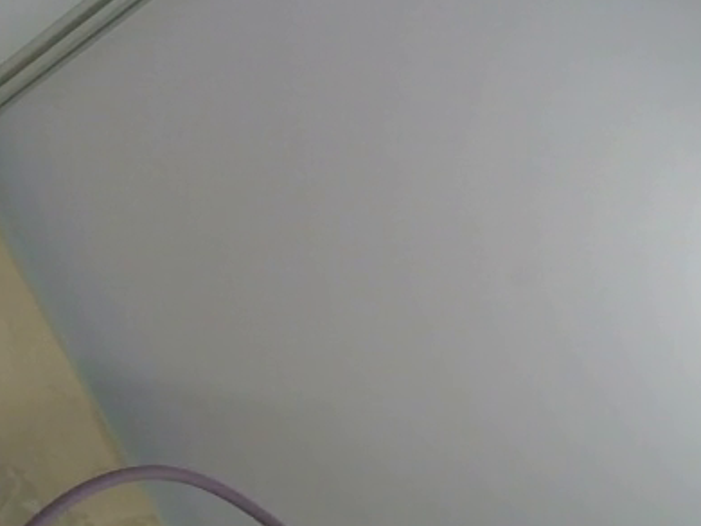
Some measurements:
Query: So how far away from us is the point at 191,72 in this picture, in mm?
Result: 772 millimeters
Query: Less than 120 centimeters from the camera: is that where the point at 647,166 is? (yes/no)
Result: Yes
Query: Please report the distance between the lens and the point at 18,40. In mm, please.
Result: 759 millimeters
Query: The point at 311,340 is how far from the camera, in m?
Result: 0.766 meters
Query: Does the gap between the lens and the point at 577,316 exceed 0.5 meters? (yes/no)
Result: Yes
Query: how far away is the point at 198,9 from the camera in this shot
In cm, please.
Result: 76.7 centimeters
